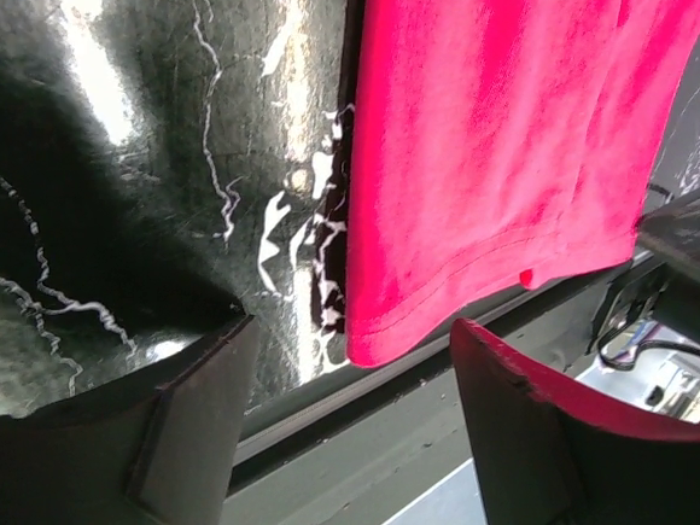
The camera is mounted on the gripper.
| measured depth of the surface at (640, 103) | 21.7 centimeters |
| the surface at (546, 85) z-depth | 17.1 centimeters |
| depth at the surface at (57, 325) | 11.4 centimeters |
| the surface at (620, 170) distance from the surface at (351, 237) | 16.1 centimeters |
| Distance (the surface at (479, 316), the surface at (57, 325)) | 20.2 centimeters |
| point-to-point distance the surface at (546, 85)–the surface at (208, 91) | 12.4 centimeters |
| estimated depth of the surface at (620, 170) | 23.2 centimeters |
